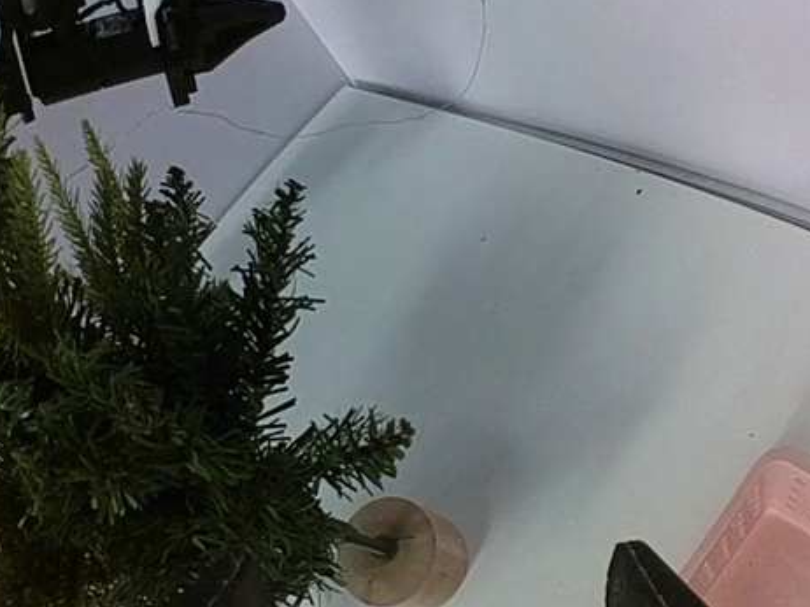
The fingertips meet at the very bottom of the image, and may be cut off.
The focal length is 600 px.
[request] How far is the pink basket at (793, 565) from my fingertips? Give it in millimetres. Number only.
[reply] 302
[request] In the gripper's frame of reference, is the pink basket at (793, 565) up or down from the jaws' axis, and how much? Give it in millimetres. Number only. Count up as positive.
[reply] -189
